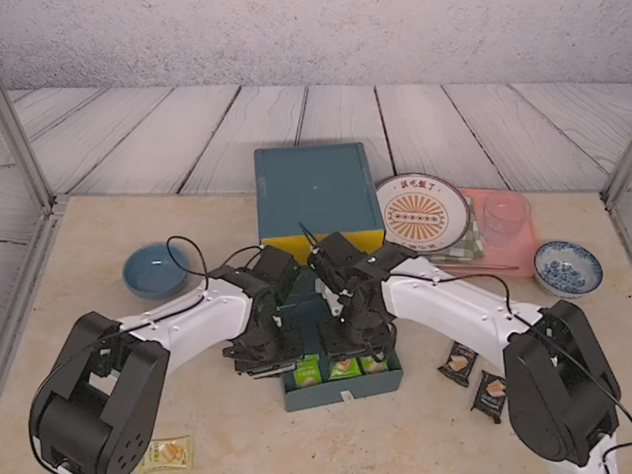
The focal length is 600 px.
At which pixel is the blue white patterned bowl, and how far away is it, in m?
(557, 265), 1.100 m
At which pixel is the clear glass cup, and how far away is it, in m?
(505, 213), 1.145 m
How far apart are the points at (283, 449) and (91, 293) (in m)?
0.460
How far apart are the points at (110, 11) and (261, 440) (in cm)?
72.1
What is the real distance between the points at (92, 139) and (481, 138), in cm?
75.7
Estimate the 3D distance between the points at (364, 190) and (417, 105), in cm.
26.7
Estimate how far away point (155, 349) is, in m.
0.530
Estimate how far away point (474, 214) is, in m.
1.170
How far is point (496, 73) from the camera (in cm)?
106.6
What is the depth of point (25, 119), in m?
1.129
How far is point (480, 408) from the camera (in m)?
0.924
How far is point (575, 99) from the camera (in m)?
1.106
